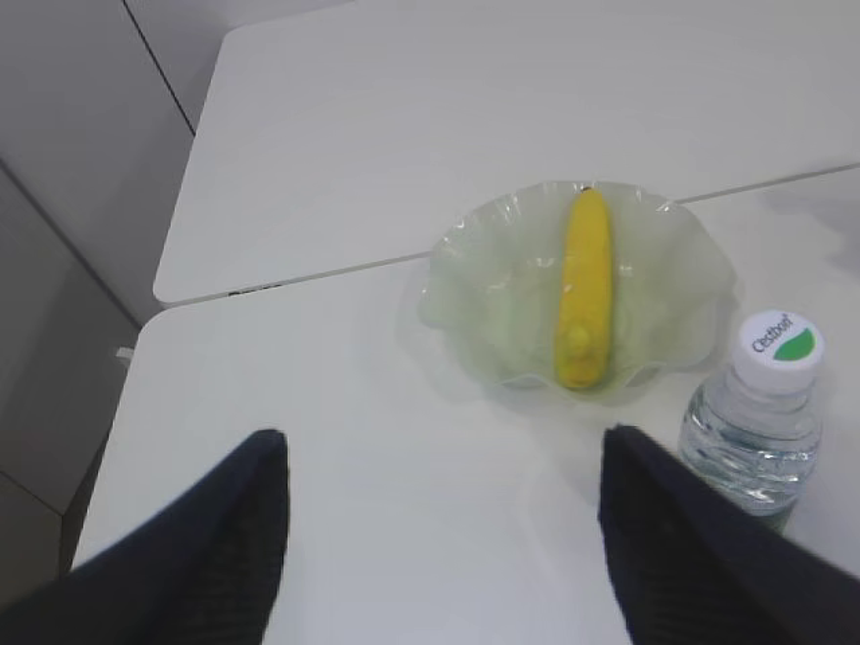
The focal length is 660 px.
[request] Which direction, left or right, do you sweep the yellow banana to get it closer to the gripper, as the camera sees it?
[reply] left
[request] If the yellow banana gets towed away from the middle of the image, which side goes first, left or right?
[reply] right
